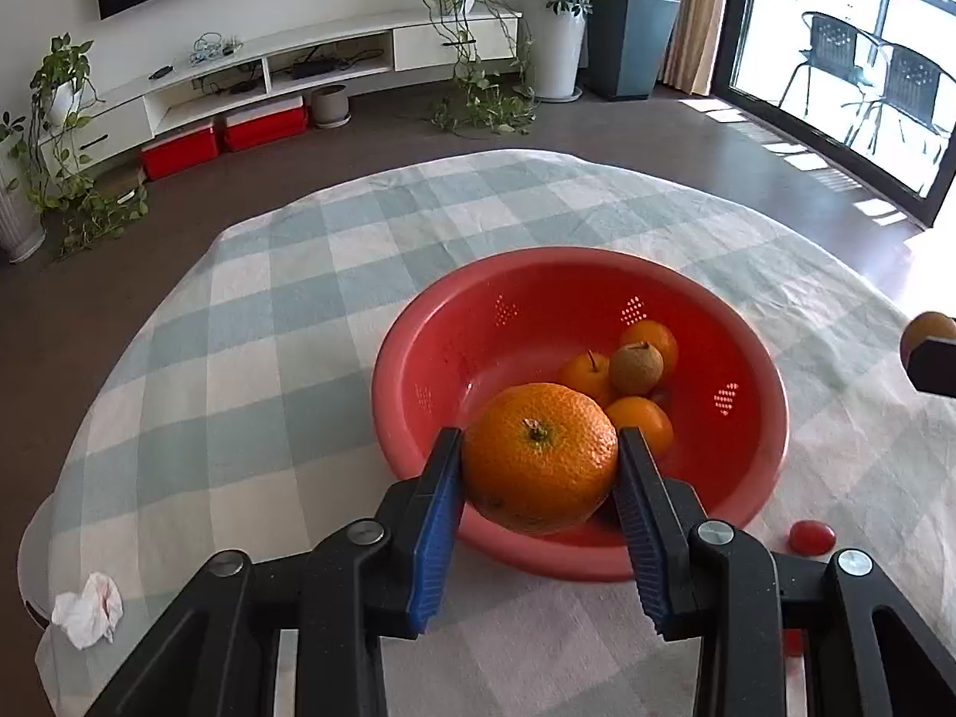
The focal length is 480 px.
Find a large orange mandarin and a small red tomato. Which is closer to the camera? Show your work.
Large orange mandarin: at (542, 444), depth ~ 10.0 cm
Small red tomato: at (813, 538), depth ~ 19.7 cm
Compare the depths: 10.0 < 19.7
Closer to the camera: large orange mandarin
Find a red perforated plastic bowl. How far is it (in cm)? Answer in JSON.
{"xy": [495, 325], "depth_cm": 27.9}
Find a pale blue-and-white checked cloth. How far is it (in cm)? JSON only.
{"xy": [542, 705], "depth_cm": 15.2}
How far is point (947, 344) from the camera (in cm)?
12.1
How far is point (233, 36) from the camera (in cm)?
141.2
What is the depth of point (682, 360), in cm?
27.0
